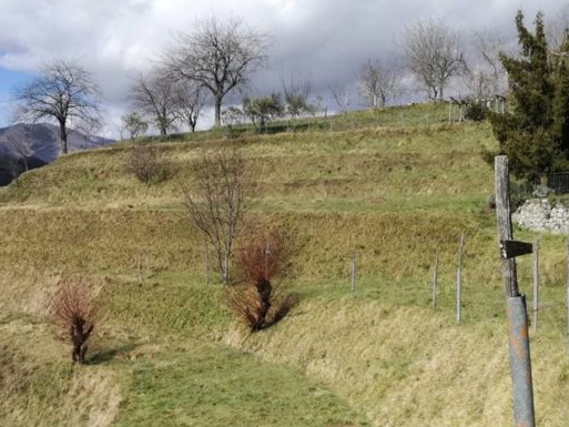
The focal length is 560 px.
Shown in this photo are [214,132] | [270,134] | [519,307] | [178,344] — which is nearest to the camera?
[519,307]

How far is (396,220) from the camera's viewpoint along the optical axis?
3377 centimetres

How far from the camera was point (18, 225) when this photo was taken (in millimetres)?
45769

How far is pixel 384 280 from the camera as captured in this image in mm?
29617

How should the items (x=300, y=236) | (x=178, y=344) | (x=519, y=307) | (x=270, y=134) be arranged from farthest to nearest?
(x=270, y=134) > (x=300, y=236) > (x=178, y=344) > (x=519, y=307)

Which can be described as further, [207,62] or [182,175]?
[207,62]

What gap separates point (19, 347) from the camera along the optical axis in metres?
27.2

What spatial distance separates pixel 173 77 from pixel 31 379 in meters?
57.9

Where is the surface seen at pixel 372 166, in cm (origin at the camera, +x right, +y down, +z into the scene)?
(696, -374, 4612)

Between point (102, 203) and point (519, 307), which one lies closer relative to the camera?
point (519, 307)

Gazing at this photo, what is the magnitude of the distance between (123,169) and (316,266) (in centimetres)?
3084

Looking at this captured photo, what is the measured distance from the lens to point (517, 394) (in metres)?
6.50

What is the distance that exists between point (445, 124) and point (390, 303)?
3113 centimetres

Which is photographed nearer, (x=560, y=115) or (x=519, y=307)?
(x=519, y=307)

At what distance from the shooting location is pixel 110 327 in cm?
2960

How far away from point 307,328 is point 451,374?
28.8ft

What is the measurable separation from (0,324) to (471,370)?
85.6 feet

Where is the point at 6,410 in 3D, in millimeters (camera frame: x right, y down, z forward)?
(-12205, 8678, 23160)

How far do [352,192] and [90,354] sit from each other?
2430 cm

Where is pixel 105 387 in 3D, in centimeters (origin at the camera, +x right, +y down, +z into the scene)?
(-747, 730, 2257)

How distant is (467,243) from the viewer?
101 ft

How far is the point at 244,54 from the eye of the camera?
75490 millimetres

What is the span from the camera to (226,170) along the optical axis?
35.3m
